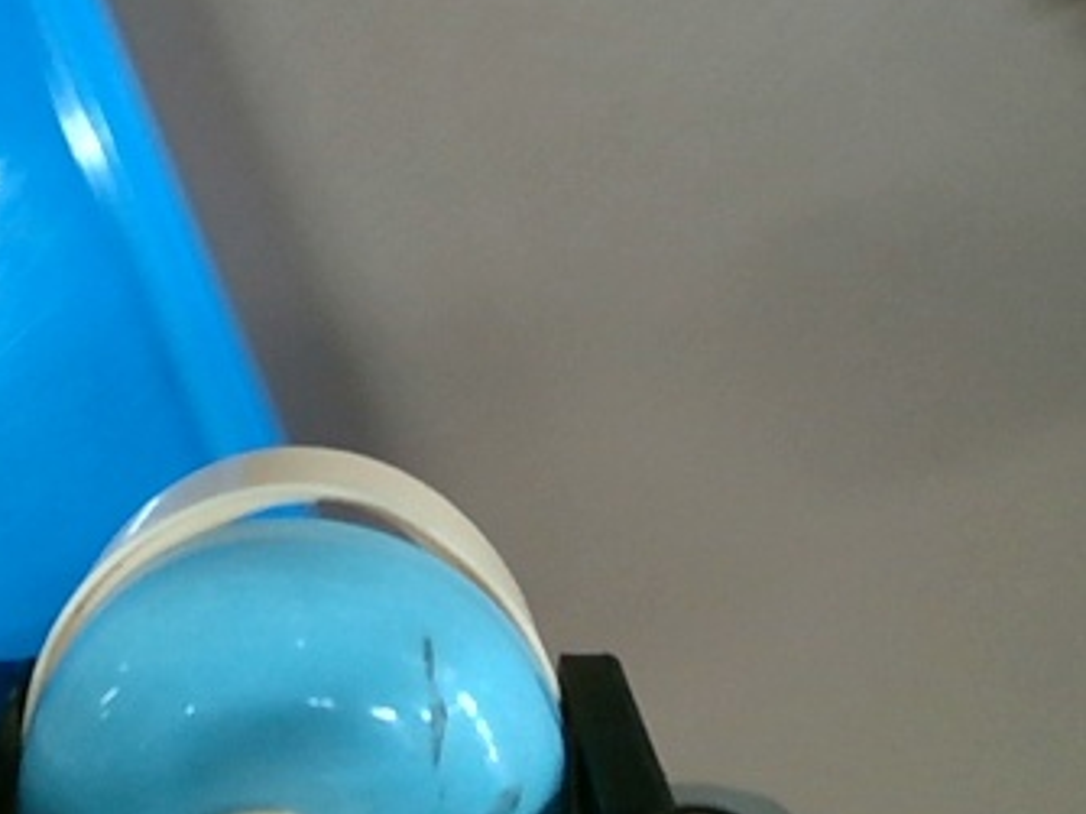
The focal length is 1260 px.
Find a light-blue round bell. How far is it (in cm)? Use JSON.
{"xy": [299, 776], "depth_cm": 12.0}
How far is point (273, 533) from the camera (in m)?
0.134
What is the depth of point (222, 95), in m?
0.310
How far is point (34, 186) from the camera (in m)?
0.316
